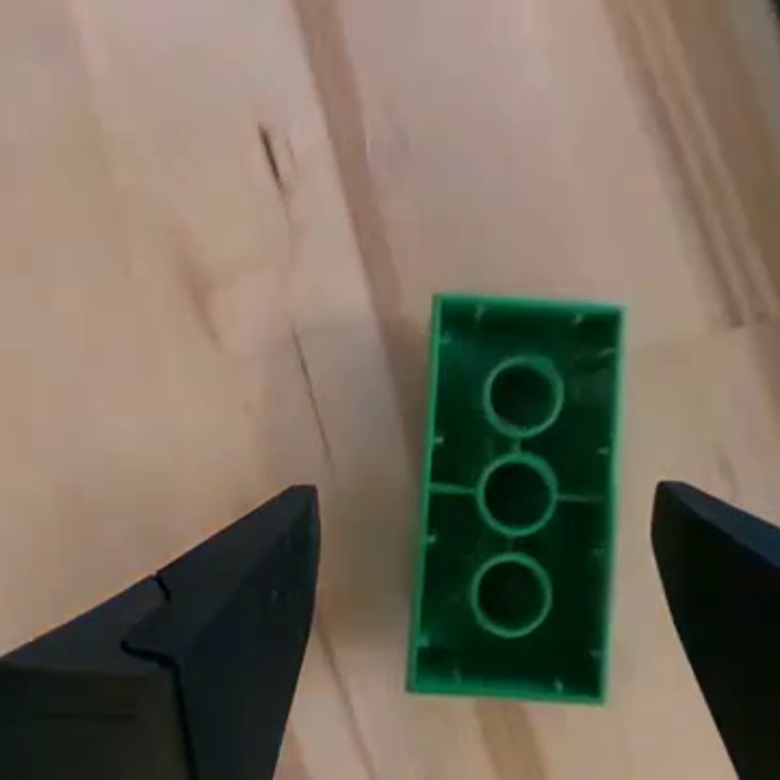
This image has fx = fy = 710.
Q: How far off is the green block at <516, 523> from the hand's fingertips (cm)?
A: 1.0 cm
